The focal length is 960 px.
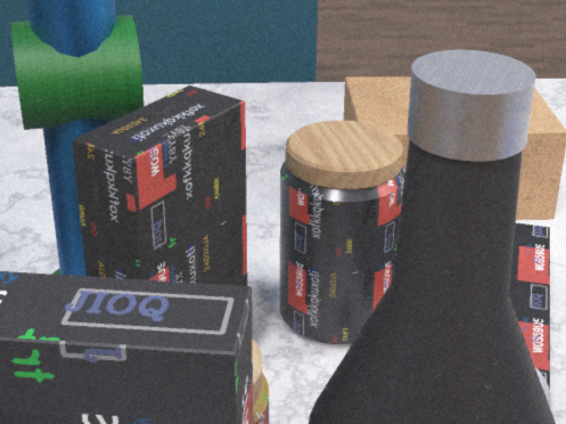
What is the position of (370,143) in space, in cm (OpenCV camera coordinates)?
(5.5, -4.3, 59.3)

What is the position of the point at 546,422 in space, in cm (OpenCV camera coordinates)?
(7.4, 5.9, 26.7)

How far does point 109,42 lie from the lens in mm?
529

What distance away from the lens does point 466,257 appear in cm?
23.7

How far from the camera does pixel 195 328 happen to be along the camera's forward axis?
334 millimetres

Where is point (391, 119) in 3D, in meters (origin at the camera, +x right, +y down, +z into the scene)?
(0.085, -0.073, 0.751)

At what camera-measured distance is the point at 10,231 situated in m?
0.751

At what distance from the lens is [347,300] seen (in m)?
0.603

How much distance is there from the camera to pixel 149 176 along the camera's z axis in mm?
475

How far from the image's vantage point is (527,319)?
587 mm

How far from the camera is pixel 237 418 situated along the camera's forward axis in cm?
33.9

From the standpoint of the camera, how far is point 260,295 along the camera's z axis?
0.676 m
